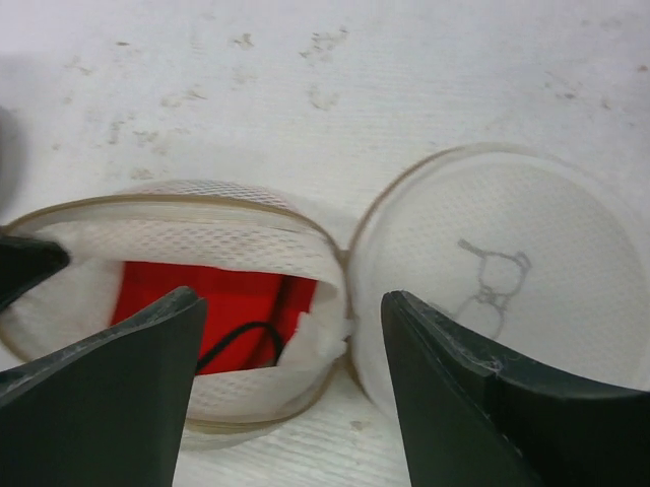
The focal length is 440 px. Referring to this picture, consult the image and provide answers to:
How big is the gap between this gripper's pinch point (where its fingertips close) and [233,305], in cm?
8.8

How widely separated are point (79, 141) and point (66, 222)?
0.581 feet

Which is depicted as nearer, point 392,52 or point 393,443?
point 393,443

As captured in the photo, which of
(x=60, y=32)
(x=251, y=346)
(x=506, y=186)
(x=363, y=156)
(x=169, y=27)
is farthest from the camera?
(x=60, y=32)

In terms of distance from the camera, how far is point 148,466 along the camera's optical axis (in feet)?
0.319

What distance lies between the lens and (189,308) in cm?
12.9

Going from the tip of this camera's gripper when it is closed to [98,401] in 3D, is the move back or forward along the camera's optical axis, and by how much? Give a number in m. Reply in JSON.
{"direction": "back", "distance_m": 0.077}

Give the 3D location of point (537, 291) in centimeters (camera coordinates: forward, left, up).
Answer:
(24.6, -11.6, -2.6)

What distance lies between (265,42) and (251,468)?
0.304m

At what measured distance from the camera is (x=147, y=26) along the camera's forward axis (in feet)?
1.255

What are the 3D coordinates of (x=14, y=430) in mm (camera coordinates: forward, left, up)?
(51, 38, -23)

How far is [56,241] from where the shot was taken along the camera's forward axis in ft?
0.750

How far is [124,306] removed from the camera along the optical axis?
24.8cm

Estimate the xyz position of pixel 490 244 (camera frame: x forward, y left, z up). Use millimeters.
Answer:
(260, -95, 0)

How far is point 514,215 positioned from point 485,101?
0.256 feet

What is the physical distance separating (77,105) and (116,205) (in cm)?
21.1

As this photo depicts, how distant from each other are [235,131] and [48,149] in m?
0.181

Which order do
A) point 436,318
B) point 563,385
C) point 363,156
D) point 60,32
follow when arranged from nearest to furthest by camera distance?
point 563,385
point 436,318
point 363,156
point 60,32

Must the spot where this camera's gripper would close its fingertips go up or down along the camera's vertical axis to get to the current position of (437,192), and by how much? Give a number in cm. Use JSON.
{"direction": "up", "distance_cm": 5.0}

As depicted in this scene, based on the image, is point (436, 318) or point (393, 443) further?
point (393, 443)

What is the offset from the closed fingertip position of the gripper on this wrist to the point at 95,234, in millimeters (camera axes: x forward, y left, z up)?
(75, 109, 23)

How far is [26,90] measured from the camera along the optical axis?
401 millimetres

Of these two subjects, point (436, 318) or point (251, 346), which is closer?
point (436, 318)

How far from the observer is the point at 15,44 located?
0.426m

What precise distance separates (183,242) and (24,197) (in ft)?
0.807

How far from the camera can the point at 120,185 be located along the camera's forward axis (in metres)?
0.340

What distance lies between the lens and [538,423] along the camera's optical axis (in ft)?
0.183
